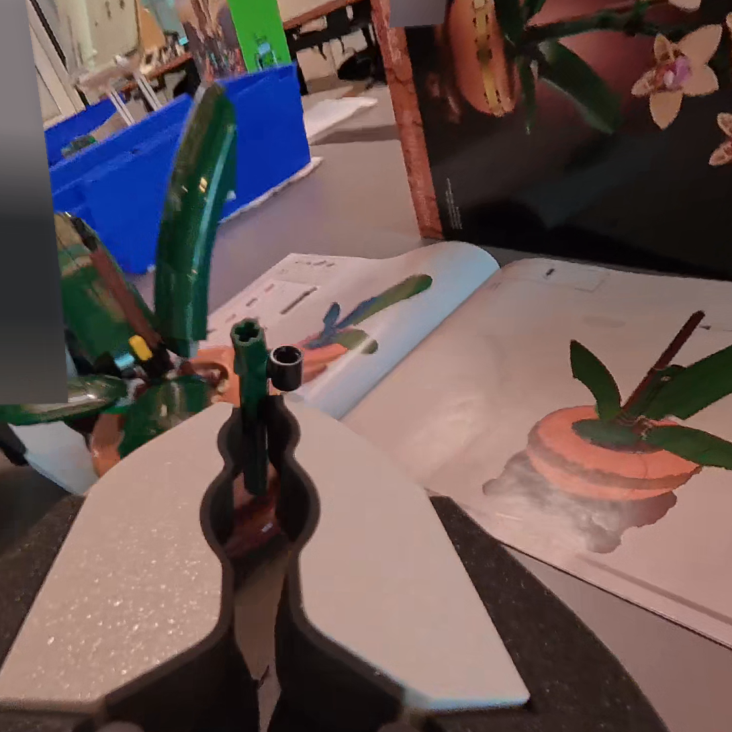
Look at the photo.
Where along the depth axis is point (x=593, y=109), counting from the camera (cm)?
29.6
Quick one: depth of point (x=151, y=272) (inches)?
22.7
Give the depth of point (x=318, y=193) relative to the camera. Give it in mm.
605
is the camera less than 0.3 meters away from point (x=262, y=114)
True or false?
false
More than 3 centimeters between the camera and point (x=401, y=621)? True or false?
true
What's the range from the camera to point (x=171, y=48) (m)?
4.032
